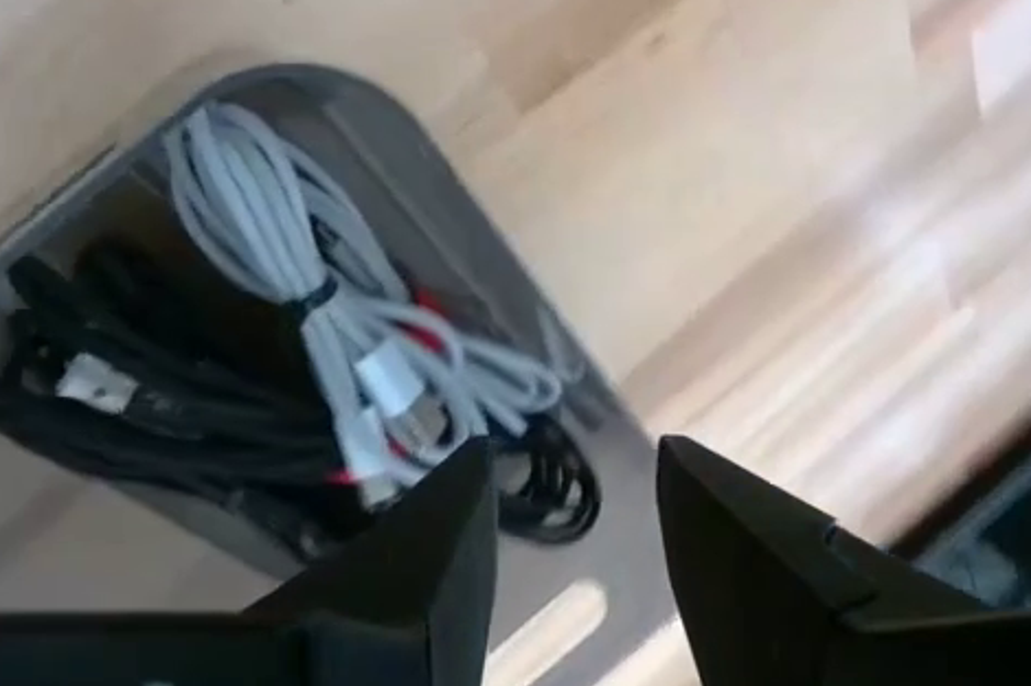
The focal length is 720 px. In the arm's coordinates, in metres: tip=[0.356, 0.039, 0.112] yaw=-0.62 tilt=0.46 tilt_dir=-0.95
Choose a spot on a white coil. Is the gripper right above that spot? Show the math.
White coil: at (325, 301)
Going straight down, the gripper lands at: (381, 215)
Error right in the picture ≈ -0.024 m
Error up in the picture ≈ -0.010 m
Picture right, in the arm's axes = (cos(yaw), sin(yaw)) = (cos(-0.62), sin(-0.62)) = (0.814, -0.581)
Picture up, in the arm's axes = (-sin(yaw), cos(yaw)) = (0.581, 0.814)
Move = error right * picture right + error up * picture up = -0.024 * (0.814, -0.581) + (-0.010) * (0.581, 0.814) = (-0.025, 0.006) m
Target = tip + move = (0.356, 0.039) + (-0.025, 0.006) = (0.331, 0.045) m
Distance to move = sqrt((-0.025)^2 + 0.006^2) = 0.026 m
Lined up (within 0.02 m)? 0.026 >= 0.02, so no
